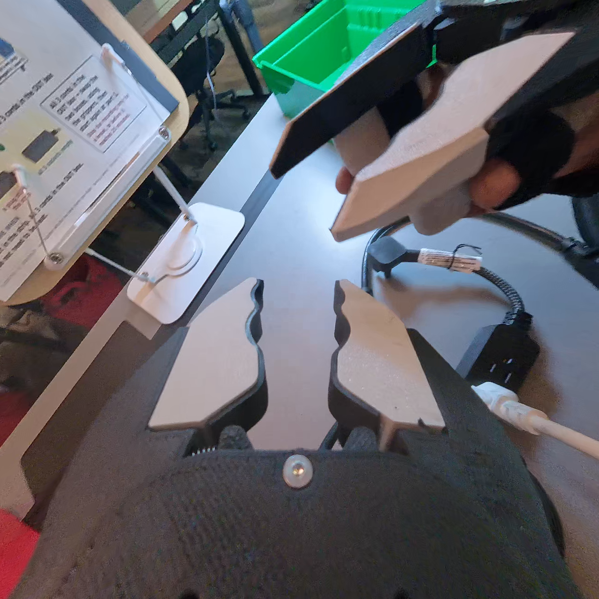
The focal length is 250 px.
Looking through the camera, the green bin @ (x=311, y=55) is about 492 millimetres away.
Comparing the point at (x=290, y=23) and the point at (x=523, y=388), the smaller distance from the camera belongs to the point at (x=523, y=388).
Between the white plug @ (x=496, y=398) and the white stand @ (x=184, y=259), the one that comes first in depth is the white plug.
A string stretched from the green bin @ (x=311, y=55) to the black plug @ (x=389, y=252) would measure 487 millimetres.
